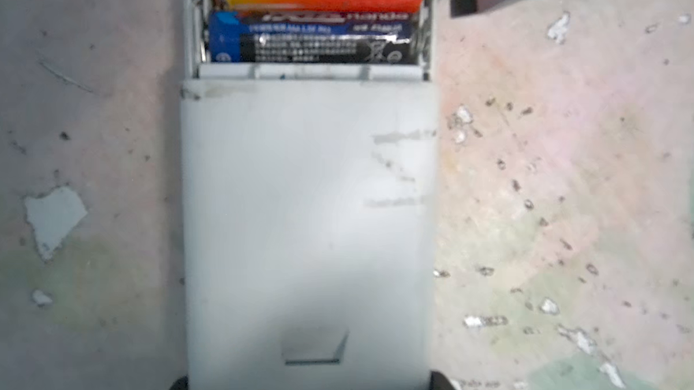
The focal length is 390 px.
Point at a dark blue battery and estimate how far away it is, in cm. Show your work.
Location: (250, 37)
Endpoints: (208, 36), (415, 38)
Apparent size = √((415 − 208)² + (38 − 36)²) = 207 px
Real size ≈ 4.1 cm
Distance = focal length × real size ÷ apparent size = 390 × 4.1 ÷ 207 = 7.7 cm
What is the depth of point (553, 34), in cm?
9.4
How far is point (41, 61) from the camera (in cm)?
9.0
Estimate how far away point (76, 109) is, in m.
0.091
